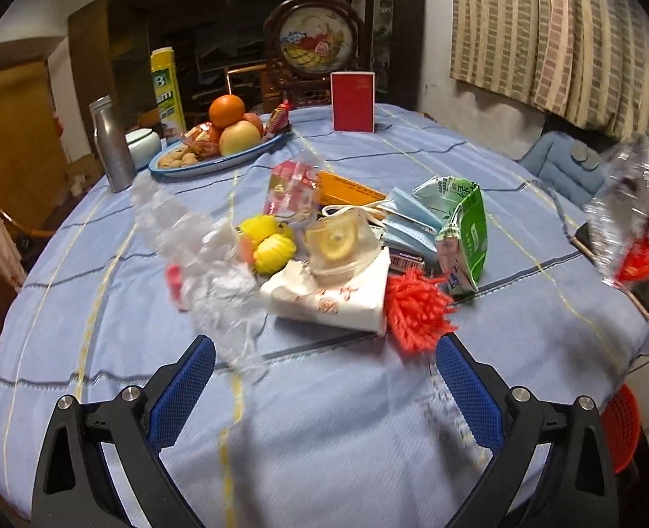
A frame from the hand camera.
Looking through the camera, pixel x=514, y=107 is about 898 millimeters away.
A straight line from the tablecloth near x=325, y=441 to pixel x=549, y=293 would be 242 millimeters long.
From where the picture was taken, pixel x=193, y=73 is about 3390 millimeters away.
